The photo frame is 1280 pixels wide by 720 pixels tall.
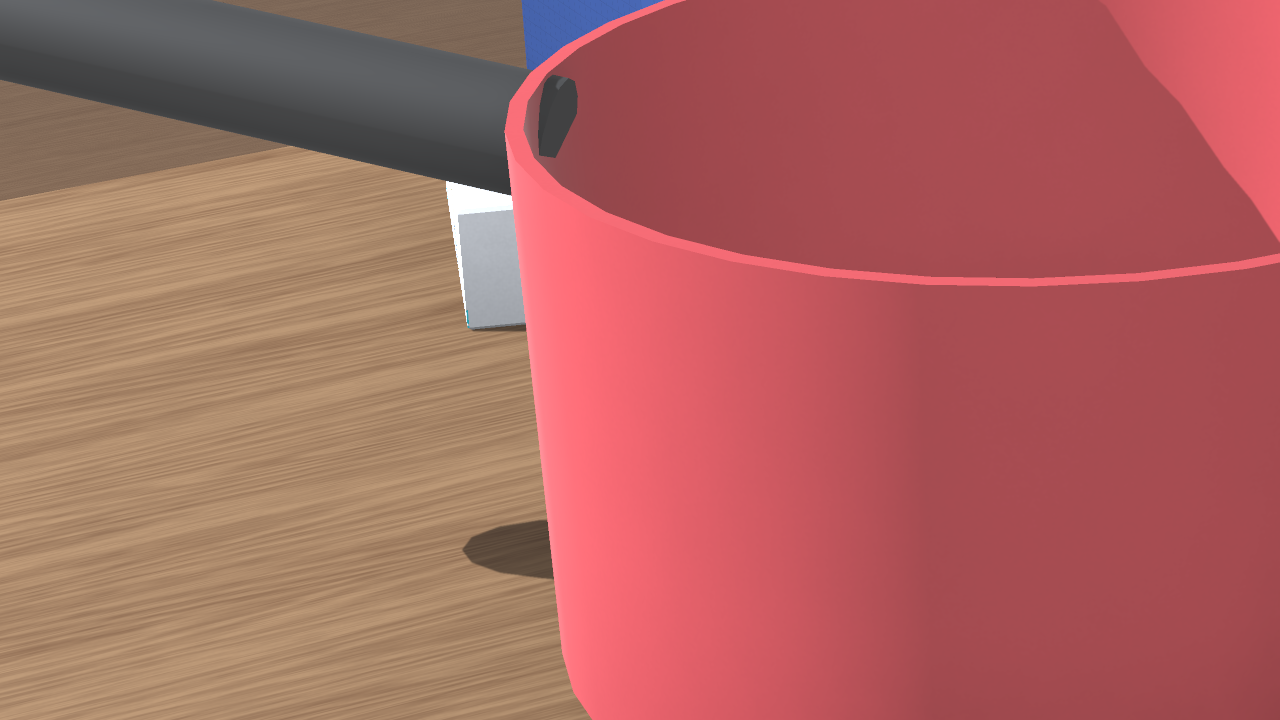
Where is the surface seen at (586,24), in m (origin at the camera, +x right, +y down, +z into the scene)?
(-0.060, -0.376, 3.583)

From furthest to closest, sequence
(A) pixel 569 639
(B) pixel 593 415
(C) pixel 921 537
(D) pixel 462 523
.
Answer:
(D) pixel 462 523, (A) pixel 569 639, (B) pixel 593 415, (C) pixel 921 537

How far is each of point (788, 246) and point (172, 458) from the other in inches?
5.18

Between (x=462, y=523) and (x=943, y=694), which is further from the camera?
(x=462, y=523)

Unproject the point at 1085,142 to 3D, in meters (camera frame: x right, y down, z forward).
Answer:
(0.084, -0.041, 0.602)

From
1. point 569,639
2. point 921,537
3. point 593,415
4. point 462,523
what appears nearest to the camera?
point 921,537

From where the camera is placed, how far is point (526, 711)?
20.94 inches

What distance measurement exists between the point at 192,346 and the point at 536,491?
112mm

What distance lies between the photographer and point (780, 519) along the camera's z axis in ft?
1.53

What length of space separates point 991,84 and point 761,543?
0.520ft

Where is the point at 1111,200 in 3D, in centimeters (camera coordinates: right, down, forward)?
(8.9, -3.0, 60.6)

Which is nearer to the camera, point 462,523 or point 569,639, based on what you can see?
point 569,639

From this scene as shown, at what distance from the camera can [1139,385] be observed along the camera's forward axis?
0.44 meters

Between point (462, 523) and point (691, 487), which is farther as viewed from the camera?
point (462, 523)

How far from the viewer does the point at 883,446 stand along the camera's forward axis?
0.46 metres

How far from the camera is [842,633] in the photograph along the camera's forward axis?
0.47 meters

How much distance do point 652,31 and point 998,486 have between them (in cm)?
14.7

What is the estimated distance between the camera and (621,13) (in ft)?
11.39

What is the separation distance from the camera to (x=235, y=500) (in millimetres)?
615

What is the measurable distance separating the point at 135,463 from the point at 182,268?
0.349 feet

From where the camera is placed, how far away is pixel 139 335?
696mm

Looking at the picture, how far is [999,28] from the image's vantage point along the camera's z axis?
59.7 centimetres

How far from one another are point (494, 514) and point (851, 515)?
0.15 metres
